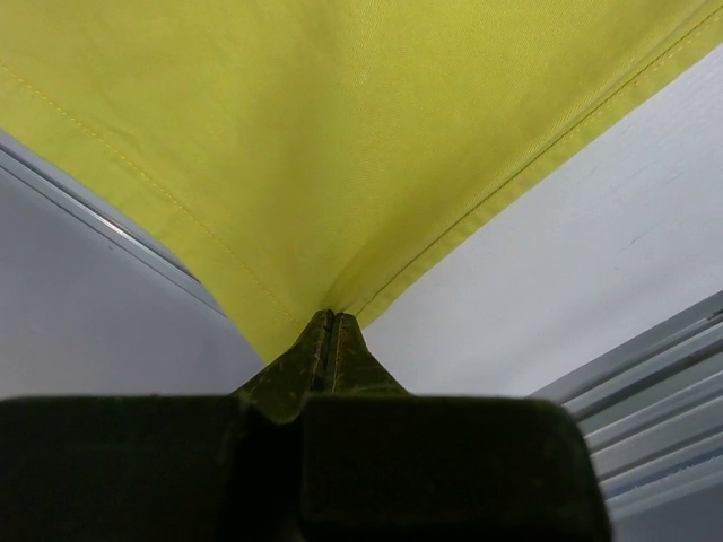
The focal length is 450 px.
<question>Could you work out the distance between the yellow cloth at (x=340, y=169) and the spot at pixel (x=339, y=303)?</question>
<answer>~5.0cm</answer>
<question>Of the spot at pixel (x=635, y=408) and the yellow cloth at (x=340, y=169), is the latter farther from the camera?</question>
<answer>No</answer>
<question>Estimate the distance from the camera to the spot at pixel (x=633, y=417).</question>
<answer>~24.3cm</answer>
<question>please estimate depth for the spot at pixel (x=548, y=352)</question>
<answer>~21.5cm</answer>
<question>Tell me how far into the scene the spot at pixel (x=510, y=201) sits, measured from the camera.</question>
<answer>~15.8cm</answer>
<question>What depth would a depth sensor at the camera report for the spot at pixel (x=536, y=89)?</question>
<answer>~14.0cm</answer>
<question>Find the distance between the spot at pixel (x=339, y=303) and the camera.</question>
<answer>~17.3cm</answer>
